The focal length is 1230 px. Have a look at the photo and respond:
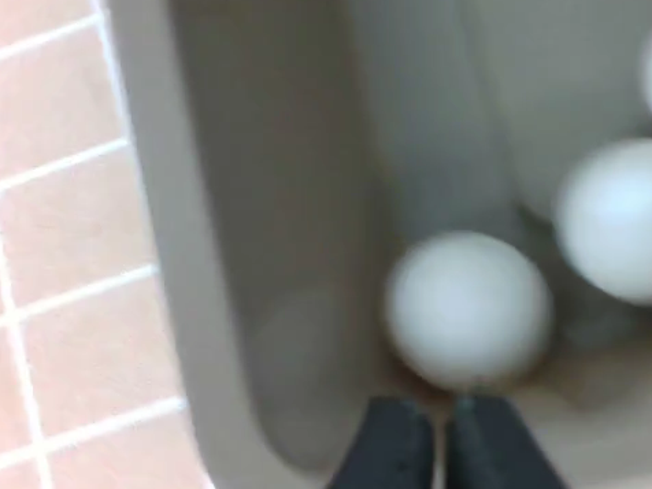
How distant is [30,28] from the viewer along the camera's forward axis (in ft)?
1.28

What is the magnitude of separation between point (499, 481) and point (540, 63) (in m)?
0.25

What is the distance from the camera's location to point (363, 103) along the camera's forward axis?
34.6 cm

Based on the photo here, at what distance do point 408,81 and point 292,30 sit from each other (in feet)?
0.12

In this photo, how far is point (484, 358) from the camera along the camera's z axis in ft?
0.96

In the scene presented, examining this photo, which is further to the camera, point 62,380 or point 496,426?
point 62,380

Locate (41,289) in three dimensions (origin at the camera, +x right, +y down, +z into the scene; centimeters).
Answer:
(-8.5, 1.3, 37.9)

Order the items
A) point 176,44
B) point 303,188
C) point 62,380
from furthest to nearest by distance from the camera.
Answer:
point 62,380
point 303,188
point 176,44

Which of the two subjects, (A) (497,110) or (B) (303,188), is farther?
(A) (497,110)

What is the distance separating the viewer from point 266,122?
0.30m

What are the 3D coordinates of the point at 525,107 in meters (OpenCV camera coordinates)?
(0.055, -0.038, 0.334)

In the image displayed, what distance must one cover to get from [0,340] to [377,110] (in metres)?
0.13

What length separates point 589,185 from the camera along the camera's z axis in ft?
0.96

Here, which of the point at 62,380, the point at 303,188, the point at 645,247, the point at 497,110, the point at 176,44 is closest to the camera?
the point at 176,44

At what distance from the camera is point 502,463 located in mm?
99

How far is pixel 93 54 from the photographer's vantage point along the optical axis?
15.10 inches

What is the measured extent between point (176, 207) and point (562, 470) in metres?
0.10

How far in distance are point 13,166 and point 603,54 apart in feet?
0.60

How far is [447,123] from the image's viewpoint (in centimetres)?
34.0

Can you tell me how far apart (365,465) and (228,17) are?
20.9 centimetres

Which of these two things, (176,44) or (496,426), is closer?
(496,426)

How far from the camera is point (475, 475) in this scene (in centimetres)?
9.9

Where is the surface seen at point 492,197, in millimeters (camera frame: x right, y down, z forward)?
(45, -13, 333)
